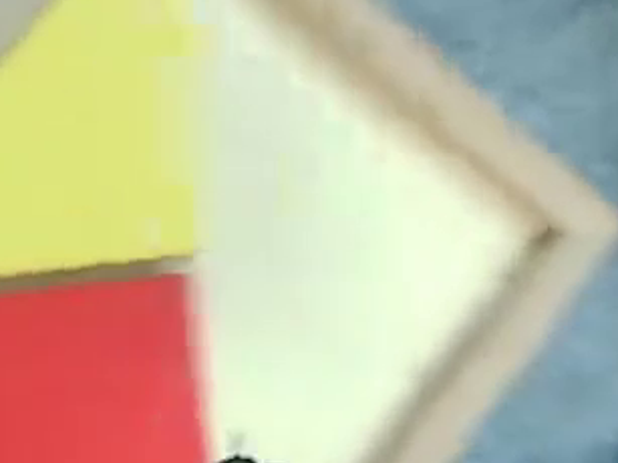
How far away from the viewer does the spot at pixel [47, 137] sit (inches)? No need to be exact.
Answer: 6
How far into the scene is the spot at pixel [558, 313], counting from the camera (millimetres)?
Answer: 180
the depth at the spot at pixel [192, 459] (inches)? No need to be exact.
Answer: 6
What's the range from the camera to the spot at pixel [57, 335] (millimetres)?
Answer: 156
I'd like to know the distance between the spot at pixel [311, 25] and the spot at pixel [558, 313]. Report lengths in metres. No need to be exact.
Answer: 0.07
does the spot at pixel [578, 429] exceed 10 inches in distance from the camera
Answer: No
